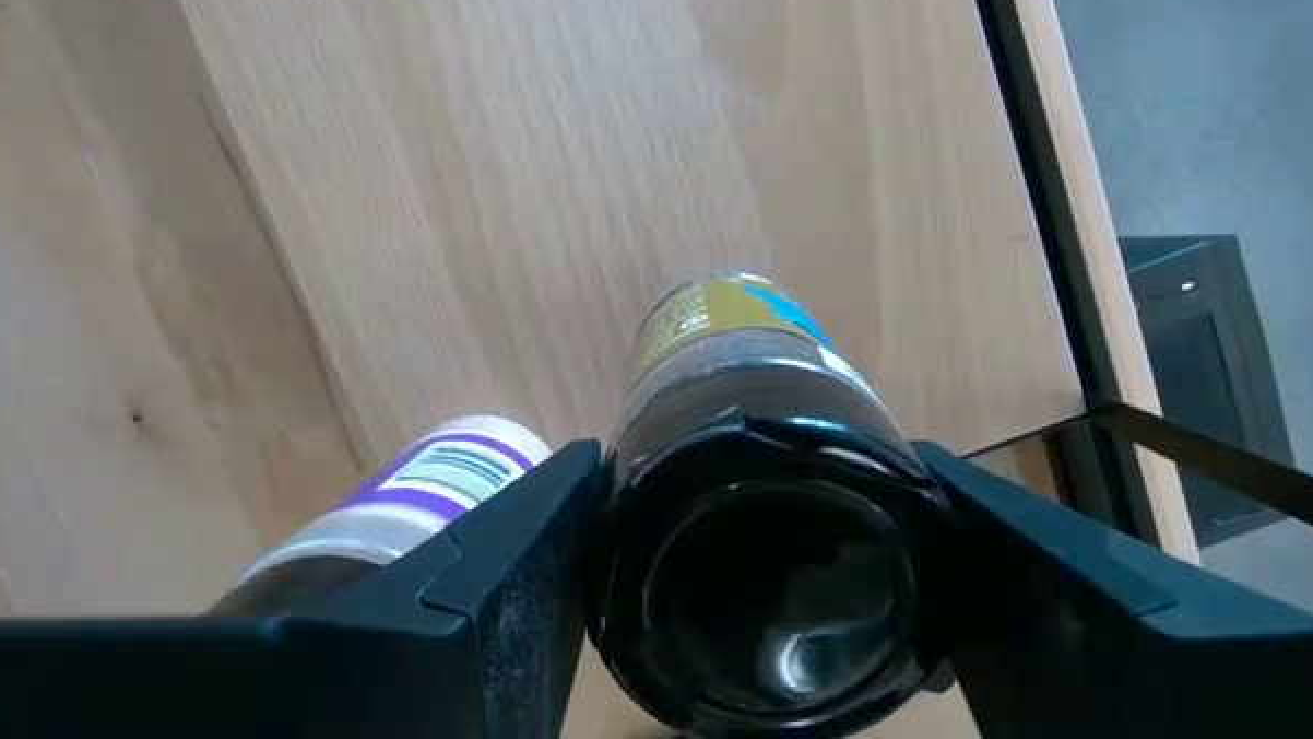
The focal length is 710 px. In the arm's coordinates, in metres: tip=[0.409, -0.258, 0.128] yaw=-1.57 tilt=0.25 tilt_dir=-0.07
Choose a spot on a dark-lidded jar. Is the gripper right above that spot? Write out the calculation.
Dark-lidded jar: pixel (746, 501)
Going straight down, the gripper lands at: (756, 468)
Error right in the picture: about -0.005 m
Error up in the picture: about 0.004 m
Picture right, in the arm's axes = (cos(yaw), sin(yaw)) = (cos(-1.57), sin(-1.57)) = (0.001, -1.000)
Picture up, in the arm's axes = (-sin(yaw), cos(yaw)) = (1.000, 0.001)
Move = error right * picture right + error up * picture up = -0.005 * (0.001, -1.000) + 0.004 * (1.000, 0.001) = (0.004, 0.005) m
Goal = tip + move = (0.409, -0.258) + (0.004, 0.005) = (0.413, -0.253) m
Distance to move = sqrt(0.004^2 + 0.005^2) = 0.006 m
Lined up (within 0.02 m)? 0.006 < 0.02, so yes
